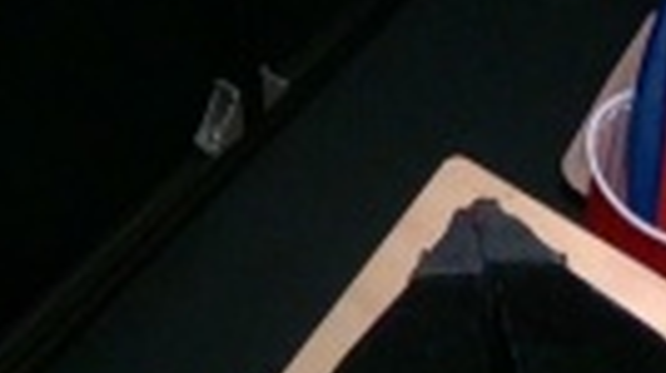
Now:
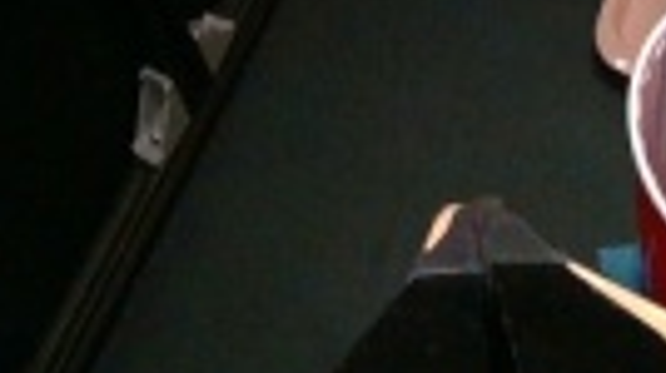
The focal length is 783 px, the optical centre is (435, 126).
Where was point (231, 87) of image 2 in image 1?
[274, 131]
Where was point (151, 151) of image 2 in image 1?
[208, 145]
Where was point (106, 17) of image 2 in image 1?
[208, 24]
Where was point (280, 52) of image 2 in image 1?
[317, 120]
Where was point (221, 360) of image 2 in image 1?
[237, 305]
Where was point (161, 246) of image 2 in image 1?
[201, 218]
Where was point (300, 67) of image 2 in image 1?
[331, 133]
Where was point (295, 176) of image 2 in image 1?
[317, 201]
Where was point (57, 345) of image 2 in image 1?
[108, 252]
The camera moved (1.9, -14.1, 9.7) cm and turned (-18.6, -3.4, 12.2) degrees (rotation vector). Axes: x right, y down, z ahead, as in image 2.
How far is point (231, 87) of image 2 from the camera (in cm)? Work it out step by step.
Match in image 1: (274, 131)
Lens distortion: small, but non-square pixels can throw off triangulation
Depth ~ 45.9 cm
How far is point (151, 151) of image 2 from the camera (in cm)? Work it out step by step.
Match in image 1: (208, 145)
Lens distortion: small
Without the rotation = (208, 145) rotated by (18.6, 3.4, -12.2) degrees = (232, -68)
Shift in y = -68 - 151 = -219 px
Pixels from centre = -68 - 126 = -194 px
Depth = (focal length * move down - pixels from centre * move ahead) / shift = (783 * (-14.1) - (-194) * 9.7) / (-219) = (-11040.3 - (-1881.8)) / (-219) = -9158.5 / (-219) = 41.8 cm
